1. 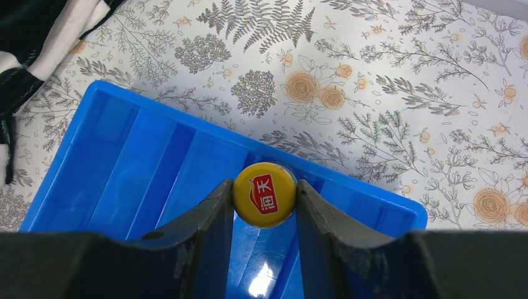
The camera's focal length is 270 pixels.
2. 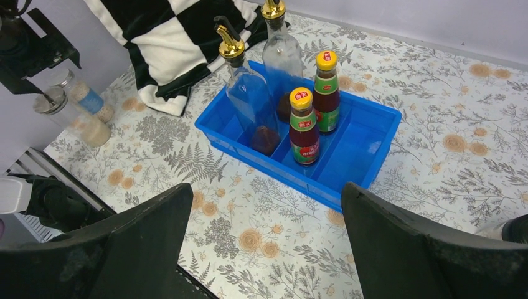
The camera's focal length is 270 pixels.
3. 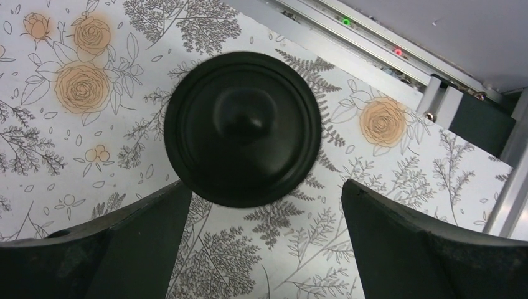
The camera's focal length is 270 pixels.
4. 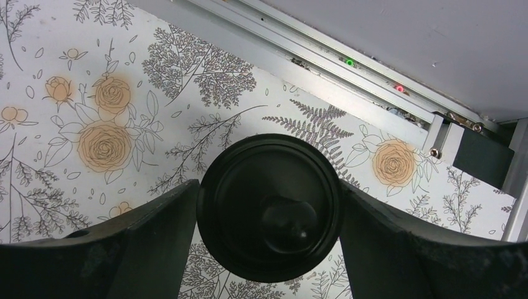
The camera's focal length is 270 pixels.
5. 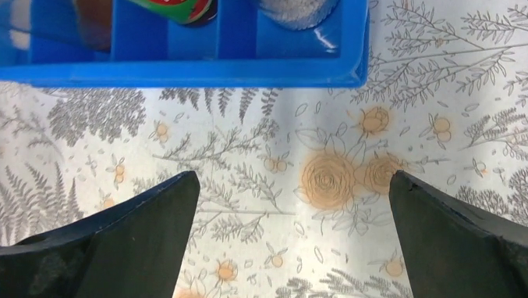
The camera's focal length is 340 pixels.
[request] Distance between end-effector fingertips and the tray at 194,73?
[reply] Approximately 0.085 metres.
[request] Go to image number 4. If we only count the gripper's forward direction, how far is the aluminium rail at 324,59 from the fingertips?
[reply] 0.151 metres more.
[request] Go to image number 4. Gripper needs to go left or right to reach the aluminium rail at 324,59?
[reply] Easy: right.
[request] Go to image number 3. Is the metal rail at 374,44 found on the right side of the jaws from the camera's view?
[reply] yes
